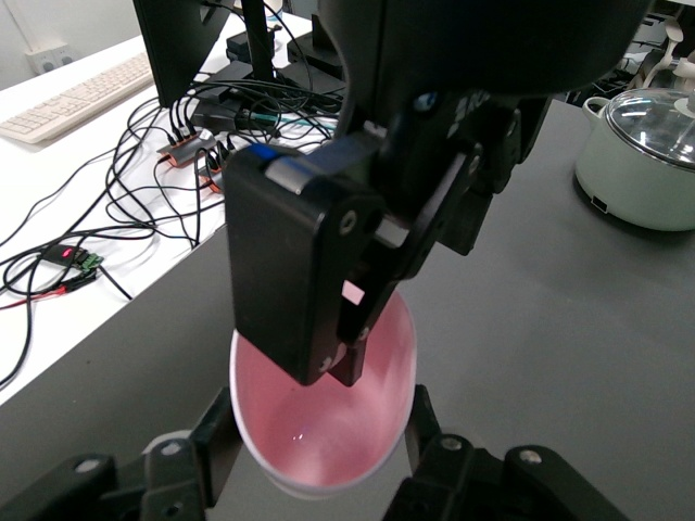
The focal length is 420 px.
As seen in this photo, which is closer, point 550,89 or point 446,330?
point 550,89

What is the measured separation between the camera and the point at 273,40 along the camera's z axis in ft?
3.051

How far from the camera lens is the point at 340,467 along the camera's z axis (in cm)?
18.4

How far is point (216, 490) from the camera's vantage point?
0.411ft

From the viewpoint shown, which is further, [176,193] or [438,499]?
[176,193]

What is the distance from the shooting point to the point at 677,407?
522 millimetres

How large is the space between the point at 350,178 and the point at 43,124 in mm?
986

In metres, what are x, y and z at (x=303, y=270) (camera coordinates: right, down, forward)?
(-0.011, 0.001, 0.098)

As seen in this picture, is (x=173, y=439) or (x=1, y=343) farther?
(x=1, y=343)

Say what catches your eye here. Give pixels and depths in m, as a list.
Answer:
- pink cup [327,418]: 0.200 m

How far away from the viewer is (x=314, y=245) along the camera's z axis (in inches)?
3.64

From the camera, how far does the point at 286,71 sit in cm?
94.9

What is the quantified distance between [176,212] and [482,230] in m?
0.519

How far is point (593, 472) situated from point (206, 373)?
1.537 feet

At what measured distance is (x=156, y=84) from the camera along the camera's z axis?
0.626m

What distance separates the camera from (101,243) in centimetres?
66.5

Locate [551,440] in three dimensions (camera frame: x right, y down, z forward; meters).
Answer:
(0.235, 0.206, 0.491)

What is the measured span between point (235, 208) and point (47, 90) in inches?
44.77
